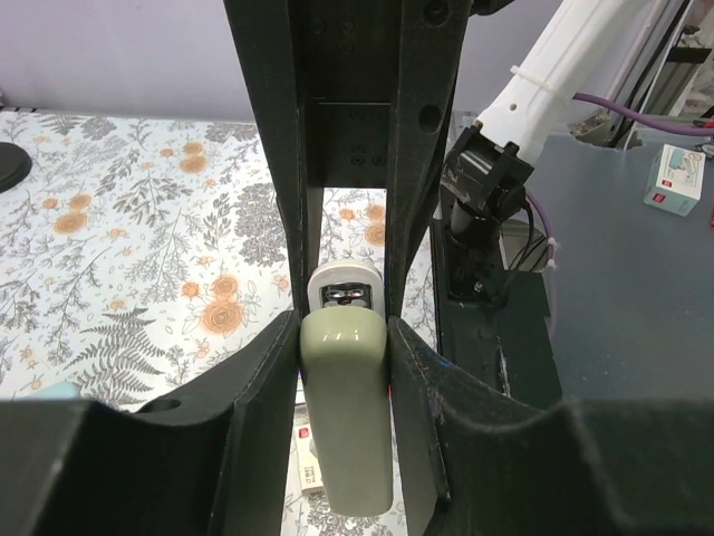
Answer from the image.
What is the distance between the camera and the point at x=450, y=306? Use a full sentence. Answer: The distance from the camera to the point at x=450, y=306 is 496 mm.
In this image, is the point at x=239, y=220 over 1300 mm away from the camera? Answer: no
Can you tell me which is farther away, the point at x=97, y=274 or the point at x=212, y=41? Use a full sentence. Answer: For the point at x=97, y=274 versus the point at x=212, y=41, the deeper object is the point at x=212, y=41.
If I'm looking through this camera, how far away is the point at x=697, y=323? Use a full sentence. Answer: The point at x=697, y=323 appears at a camera distance of 490 mm.
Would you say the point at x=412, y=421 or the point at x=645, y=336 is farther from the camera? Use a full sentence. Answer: Comparing how far the point at x=412, y=421 and the point at x=645, y=336 are from the camera, the farther is the point at x=645, y=336.
